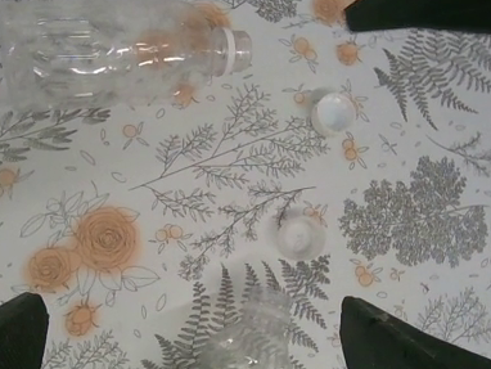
Is a right pan the correct fix for the white cap located at (333, 113) being off-centre?
yes

If the white cap located at (333, 113) is the target, which direction of camera turn would worsen the aim, left or right?
left

